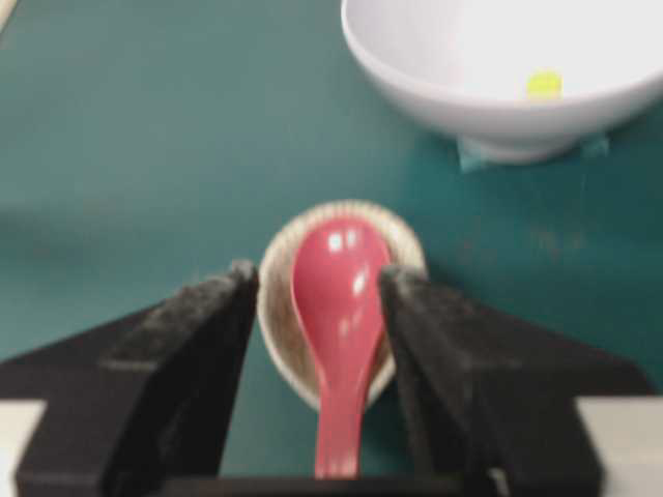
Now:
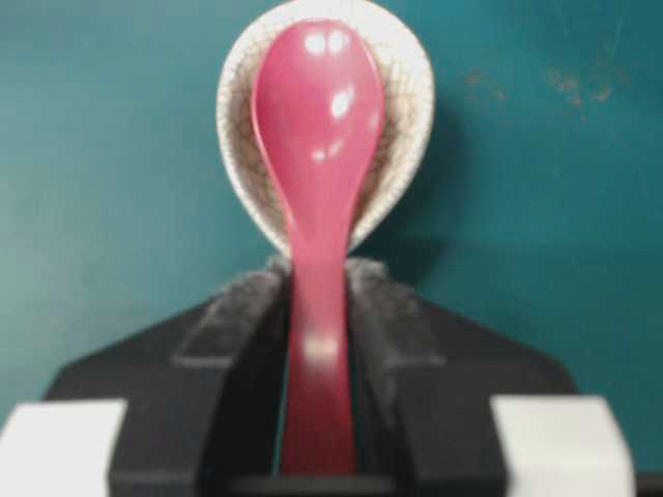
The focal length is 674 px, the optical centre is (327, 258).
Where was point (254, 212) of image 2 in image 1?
[292, 379]
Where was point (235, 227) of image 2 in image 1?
[284, 395]
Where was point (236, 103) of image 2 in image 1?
[274, 294]
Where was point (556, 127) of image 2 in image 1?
[541, 278]
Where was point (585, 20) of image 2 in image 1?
[554, 187]
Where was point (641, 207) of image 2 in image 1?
[625, 334]
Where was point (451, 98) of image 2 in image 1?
[449, 267]
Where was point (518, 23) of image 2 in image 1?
[498, 199]
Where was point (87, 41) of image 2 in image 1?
[160, 265]
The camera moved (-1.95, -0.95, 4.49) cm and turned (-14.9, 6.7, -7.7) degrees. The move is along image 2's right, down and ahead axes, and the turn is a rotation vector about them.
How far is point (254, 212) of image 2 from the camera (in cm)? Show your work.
Match in image 1: (292, 379)
Lens distortion: small
Corrected for the turn = (292, 379) rotated by (14.9, -6.7, 7.7) degrees = (209, 192)
Disparity in x = 209 − 254 = -45 px
Pixels from centre = 209 − 327 = -118 px
Depth = (focal length × move right − pixels from centre × move ahead) / disparity = (674 × (-1.95) − (-118) × 4.49) / (-45) = (-1314.3 − (-529.82)) / (-45) = -784.48 / (-45) = 17.4 cm
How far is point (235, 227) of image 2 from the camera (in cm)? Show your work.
Match in image 1: (284, 395)
Lens distortion: small
Corrected for the turn = (284, 395) rotated by (14.9, -6.7, 7.7) degrees = (199, 207)
Disparity in x = 199 − 235 = -36 px
Pixels from centre = 199 − 327 = -128 px
Depth = (focal length × move right − pixels from centre × move ahead) / disparity = (674 × (-1.95) − (-128) × 4.49) / (-36) = (-1314.3 − (-574.72)) / (-36) = -739.58 / (-36) = 20.5 cm
